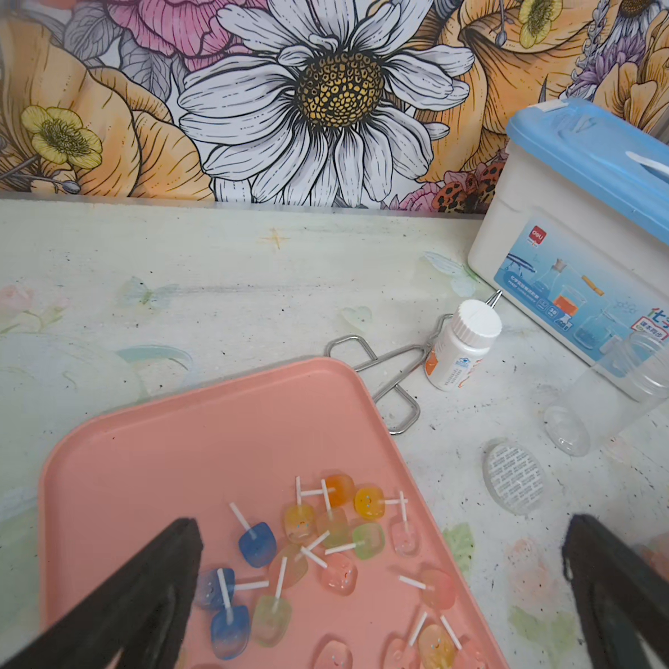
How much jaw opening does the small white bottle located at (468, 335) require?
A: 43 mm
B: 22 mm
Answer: A
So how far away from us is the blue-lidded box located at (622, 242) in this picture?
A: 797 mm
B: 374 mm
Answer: B
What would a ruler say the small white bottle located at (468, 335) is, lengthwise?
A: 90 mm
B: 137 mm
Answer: A
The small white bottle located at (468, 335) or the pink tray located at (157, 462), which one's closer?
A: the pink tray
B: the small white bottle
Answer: A
